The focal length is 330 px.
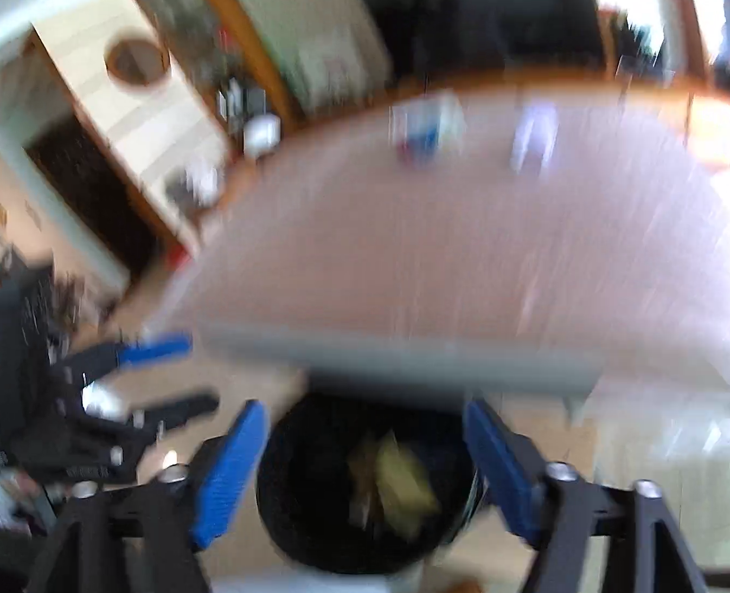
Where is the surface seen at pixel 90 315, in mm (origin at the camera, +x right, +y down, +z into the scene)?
(-3046, 132, 2809)

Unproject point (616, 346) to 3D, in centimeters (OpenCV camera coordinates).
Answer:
(15.4, 2.7, 16.2)

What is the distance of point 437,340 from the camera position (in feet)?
0.713

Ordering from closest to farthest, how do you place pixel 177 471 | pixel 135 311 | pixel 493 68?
pixel 177 471
pixel 493 68
pixel 135 311

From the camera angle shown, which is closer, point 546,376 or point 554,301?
point 546,376

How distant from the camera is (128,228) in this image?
276.8 cm

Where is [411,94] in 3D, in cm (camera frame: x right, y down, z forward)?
(25.6, -115.6, 165.2)

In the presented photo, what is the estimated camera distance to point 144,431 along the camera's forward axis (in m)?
0.142

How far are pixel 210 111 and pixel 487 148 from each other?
7.965ft

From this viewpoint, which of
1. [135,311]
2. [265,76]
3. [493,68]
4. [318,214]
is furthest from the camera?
[135,311]

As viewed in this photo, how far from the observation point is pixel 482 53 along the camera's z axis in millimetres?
1375

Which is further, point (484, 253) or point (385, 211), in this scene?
point (385, 211)

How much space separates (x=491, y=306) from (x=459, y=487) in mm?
171

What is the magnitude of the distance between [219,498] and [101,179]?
3.739m

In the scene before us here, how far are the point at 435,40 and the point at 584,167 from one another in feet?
5.420

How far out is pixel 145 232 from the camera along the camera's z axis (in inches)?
115.37

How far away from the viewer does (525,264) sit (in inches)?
9.06

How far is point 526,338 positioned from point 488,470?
0.129 meters

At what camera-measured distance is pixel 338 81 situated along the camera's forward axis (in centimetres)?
189.0

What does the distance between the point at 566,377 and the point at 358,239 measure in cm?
23.0

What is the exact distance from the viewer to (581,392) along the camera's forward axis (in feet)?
0.475

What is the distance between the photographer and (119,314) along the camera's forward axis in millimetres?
2701

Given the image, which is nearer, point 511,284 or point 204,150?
point 511,284
